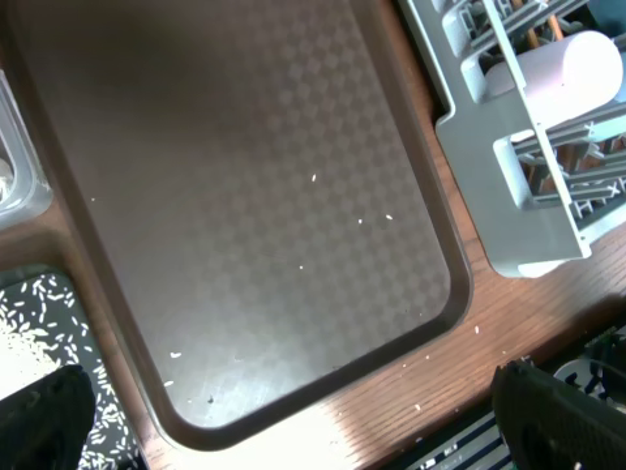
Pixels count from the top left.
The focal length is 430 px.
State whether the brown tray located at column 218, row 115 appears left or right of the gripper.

left

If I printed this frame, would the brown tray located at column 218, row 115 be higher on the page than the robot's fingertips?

yes

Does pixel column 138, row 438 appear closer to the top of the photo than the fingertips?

no

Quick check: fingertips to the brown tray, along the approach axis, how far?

11.2 in

